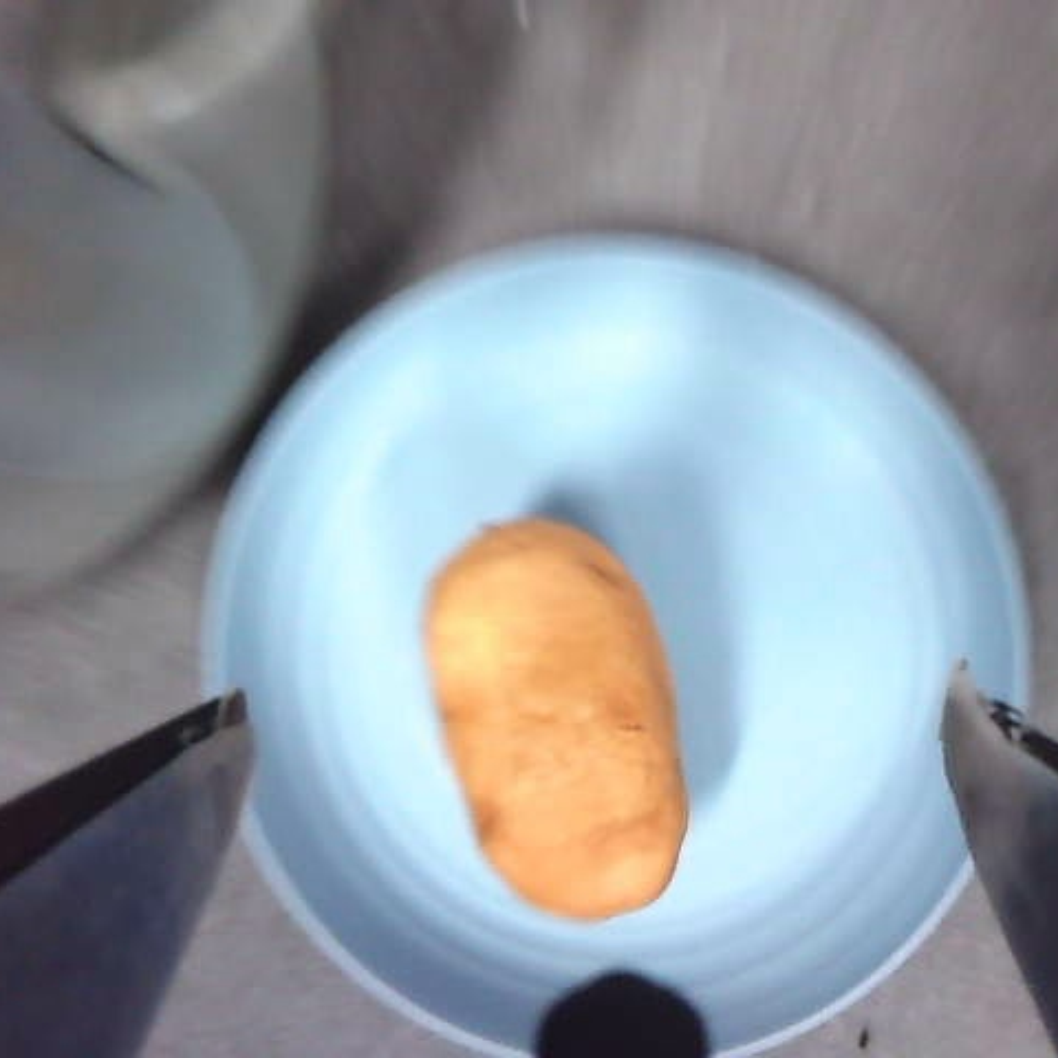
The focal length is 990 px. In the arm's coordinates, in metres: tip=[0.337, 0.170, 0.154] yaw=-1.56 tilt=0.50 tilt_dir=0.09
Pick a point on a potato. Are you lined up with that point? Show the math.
Potato: at (552, 682)
Going straight down, the gripper lands at: (616, 694)
Error right in the image ≈ -0.013 m
Error up in the image ≈ 0.003 m
Image right, in the arm's axes = (cos(yaw), sin(yaw)) = (cos(-1.56), sin(-1.56)) = (0.011, -1.000)
Image up, in the arm's axes = (-sin(yaw), cos(yaw)) = (1.000, 0.011)
Move = error right × image right + error up × image up = -0.013 × (0.011, -1.000) + 0.003 × (1.000, 0.011) = (0.003, 0.013) m
New position = tip + move = (0.337, 0.170) + (0.003, 0.013) = (0.340, 0.183) m
Distance to move = √(0.003² + 0.013²) = 0.013 m
Lined up (within 0.02 m)? 0.013 < 0.02, so yes
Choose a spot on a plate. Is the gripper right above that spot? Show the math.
Plate: at (664, 395)
Going straight down, the gripper lands at: (616, 694)
Error right in the image ≈ 0.011 m
Error up in the image ≈ 0.077 m
Image right, in the arm's axes = (cos(yaw), sin(yaw)) = (cos(-1.56), sin(-1.56)) = (0.011, -1.000)
Image up, in the arm's axes = (-sin(yaw), cos(yaw)) = (1.000, 0.011)
Move = error right × image right + error up × image up = 0.011 × (0.011, -1.000) + 0.077 × (1.000, 0.011) = (0.077, -0.010) m
New position = tip + move = (0.337, 0.170) + (0.077, -0.010) = (0.414, 0.160) m
Distance to move = √(0.077² + (-0.010)²) = 0.078 m
Lined up (within 0.02 m)? 0.078 ≥ 0.02, so no
